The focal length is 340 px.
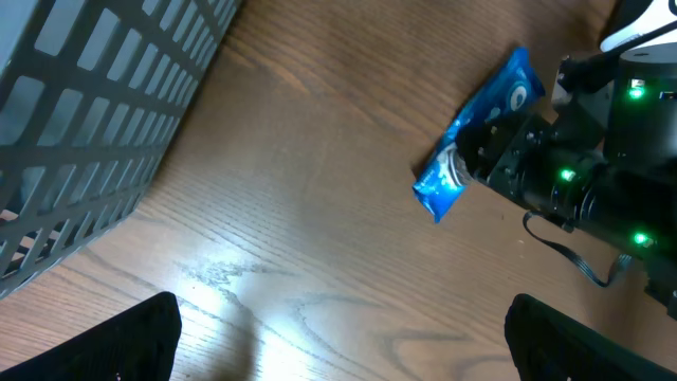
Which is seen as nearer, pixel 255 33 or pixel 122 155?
pixel 122 155

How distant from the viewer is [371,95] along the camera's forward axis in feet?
1.204

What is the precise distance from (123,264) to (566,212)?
1.322ft

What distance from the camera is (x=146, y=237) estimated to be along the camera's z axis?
1.160 ft

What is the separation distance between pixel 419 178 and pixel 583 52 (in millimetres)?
241

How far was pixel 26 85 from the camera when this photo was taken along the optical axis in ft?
0.375

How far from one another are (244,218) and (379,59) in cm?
22.0

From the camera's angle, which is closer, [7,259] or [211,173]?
[7,259]

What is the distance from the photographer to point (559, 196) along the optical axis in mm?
236

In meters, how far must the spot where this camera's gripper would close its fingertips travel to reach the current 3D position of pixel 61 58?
0.131

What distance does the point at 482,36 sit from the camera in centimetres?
37.5

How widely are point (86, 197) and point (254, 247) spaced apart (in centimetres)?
18.5

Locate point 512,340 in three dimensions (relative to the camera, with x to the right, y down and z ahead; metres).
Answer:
(0.047, 0.041, 0.093)

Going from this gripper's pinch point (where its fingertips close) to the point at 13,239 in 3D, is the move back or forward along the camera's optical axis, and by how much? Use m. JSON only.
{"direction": "forward", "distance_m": 0.055}

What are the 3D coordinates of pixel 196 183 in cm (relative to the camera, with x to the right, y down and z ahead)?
(-15.0, -0.8, 35.4)

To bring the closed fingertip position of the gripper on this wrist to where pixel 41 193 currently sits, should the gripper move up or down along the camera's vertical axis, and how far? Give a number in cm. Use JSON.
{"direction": "up", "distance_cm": 3.3}

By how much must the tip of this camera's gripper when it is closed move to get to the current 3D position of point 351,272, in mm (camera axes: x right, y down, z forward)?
(13, 57, 288)

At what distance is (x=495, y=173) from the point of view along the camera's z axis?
0.270m

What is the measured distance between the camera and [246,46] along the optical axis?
0.347 meters

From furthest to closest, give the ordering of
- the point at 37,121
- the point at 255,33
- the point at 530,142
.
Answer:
the point at 255,33 > the point at 530,142 > the point at 37,121

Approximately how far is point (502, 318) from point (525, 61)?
0.292 metres

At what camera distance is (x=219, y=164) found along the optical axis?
1.166 feet

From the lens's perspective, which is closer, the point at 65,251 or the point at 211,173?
the point at 65,251

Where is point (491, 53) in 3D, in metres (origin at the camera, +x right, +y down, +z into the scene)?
(0.167, -0.153, 0.378)

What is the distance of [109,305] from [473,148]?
39.9cm

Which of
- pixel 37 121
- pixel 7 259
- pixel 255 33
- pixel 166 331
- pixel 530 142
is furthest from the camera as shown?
pixel 255 33

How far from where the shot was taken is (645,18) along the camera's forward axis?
0.334 meters
